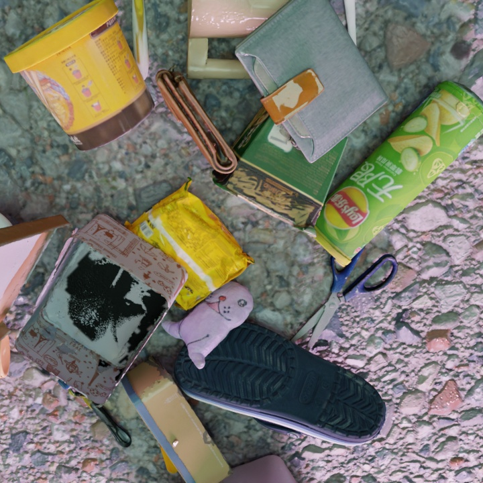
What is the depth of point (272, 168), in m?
0.587
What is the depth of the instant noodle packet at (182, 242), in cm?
70.8
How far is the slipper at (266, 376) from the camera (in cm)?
75.0
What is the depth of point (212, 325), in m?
0.705
